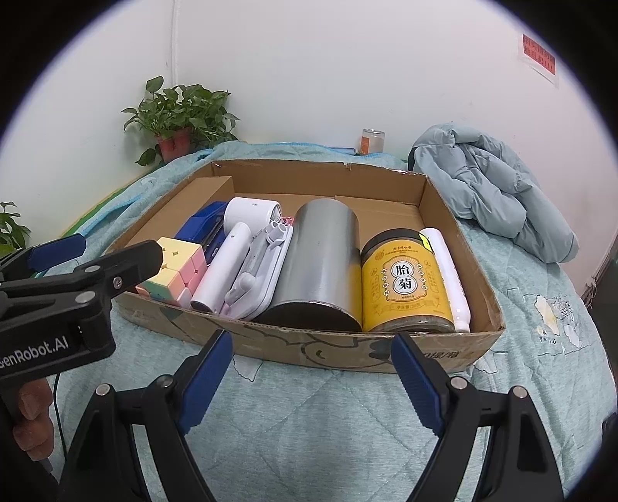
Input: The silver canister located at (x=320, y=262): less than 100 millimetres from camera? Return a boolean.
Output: False
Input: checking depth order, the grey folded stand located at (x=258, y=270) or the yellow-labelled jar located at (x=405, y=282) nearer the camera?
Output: The yellow-labelled jar.
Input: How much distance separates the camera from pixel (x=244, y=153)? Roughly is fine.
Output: About 742 millimetres.
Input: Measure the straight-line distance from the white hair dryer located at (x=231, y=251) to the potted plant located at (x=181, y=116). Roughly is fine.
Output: About 691 millimetres.
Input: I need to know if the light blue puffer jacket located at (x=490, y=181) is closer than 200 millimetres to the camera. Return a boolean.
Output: False
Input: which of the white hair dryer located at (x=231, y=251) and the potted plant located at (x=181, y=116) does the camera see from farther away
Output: The potted plant.
